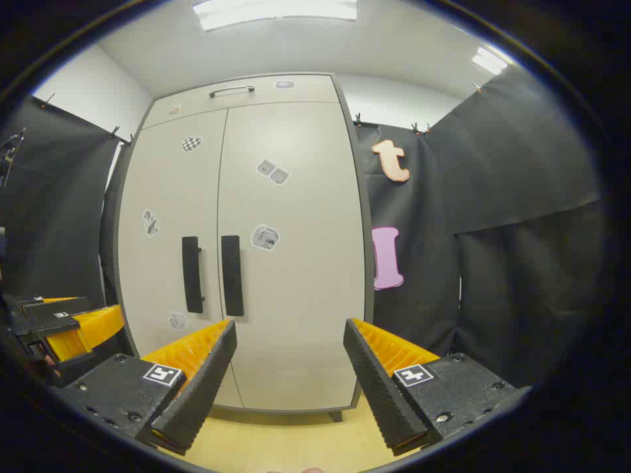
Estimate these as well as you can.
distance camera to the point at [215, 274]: 333 millimetres
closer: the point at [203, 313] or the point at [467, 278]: the point at [203, 313]
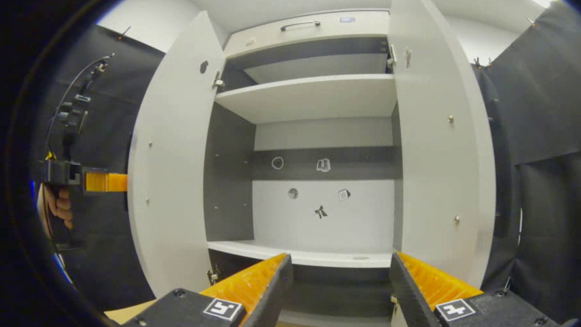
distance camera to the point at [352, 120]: 629 millimetres
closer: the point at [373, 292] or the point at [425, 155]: the point at [425, 155]
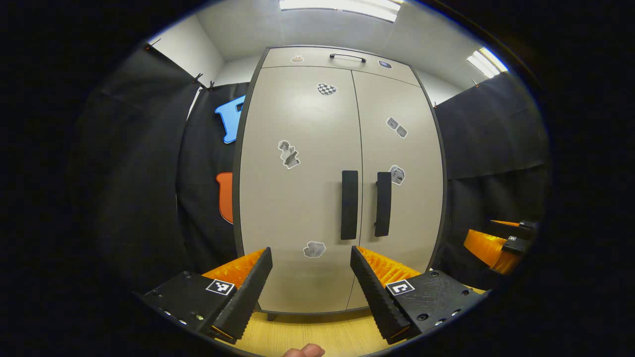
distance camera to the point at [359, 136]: 309 millimetres
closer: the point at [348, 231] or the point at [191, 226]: the point at [348, 231]
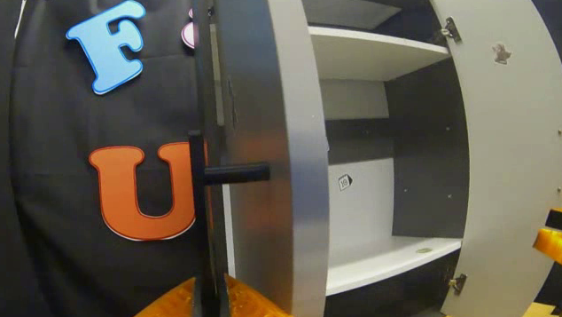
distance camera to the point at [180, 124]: 634 millimetres
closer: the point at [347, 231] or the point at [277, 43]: the point at [277, 43]
